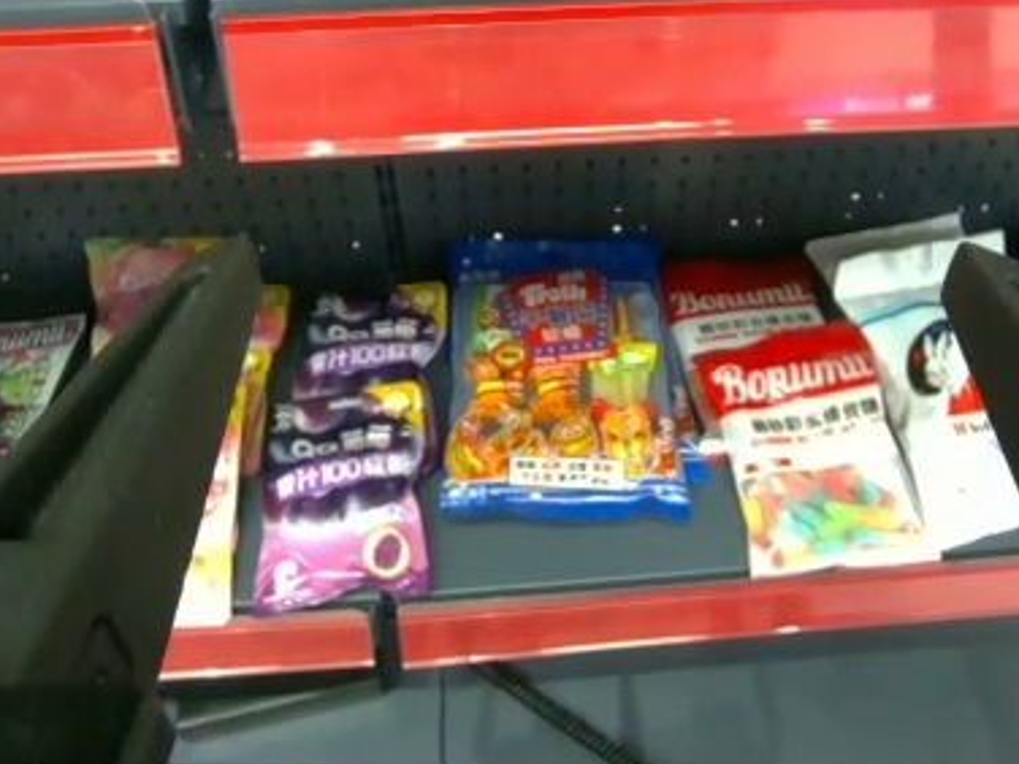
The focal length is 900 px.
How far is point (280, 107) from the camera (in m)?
0.255
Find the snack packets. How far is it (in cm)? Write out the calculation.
Pixel: (543, 375)
Opposite edges: (453, 379), (670, 379)
Span in the image = 670 - 453 = 217 px
Physical span ~ 15.1 cm
Distance = focal length * physical span / span in the image = 900 * 15.1 / 217 = 62.6 cm
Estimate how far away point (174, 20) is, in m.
0.254
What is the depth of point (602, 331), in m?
0.644
